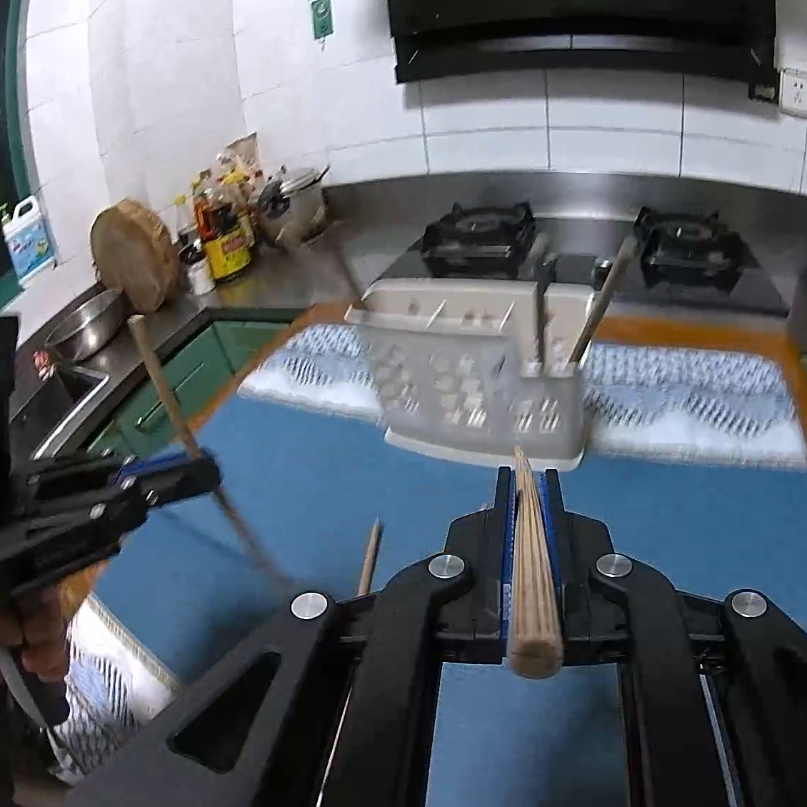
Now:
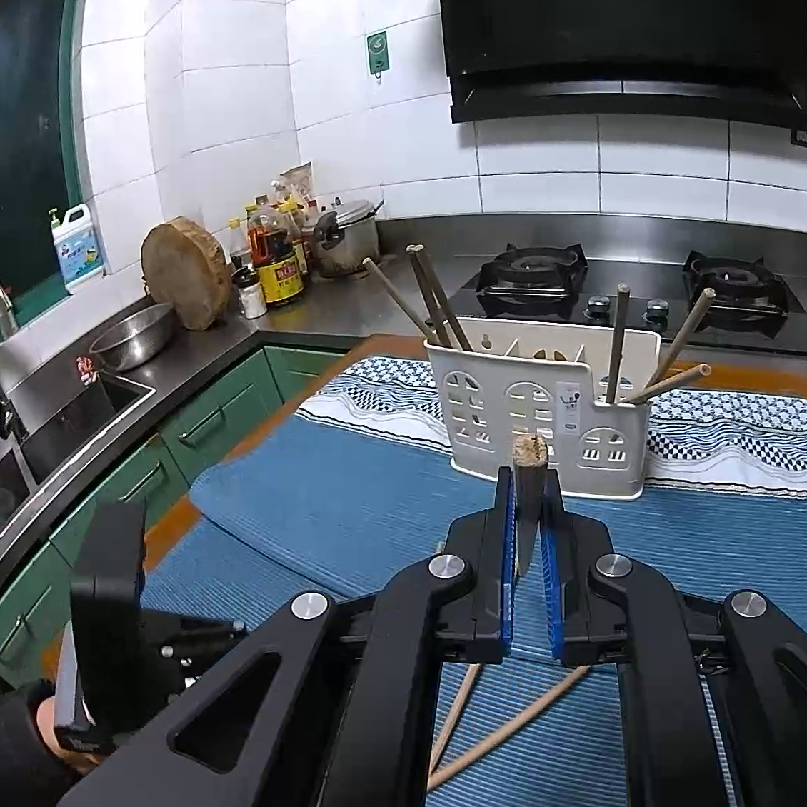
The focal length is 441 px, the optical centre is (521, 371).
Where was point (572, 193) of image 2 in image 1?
[520, 150]
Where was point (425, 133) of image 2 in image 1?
[370, 95]
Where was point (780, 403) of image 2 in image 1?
[731, 364]
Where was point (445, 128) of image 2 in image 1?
[390, 90]
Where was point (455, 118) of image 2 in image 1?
[400, 79]
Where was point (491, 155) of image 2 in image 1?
[437, 114]
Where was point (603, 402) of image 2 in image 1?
[533, 367]
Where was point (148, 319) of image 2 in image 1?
[100, 306]
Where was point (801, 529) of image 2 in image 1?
[753, 496]
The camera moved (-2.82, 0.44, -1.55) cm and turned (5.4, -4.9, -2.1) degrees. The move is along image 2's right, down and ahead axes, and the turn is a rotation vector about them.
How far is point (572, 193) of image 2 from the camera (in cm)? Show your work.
In image 1: (520, 150)
Lens distortion: too large to triangulate
Estimated depth ≈ 107.5 cm
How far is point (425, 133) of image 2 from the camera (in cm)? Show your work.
In image 1: (370, 95)
Lens distortion: too large to triangulate
Estimated depth ≈ 108.9 cm
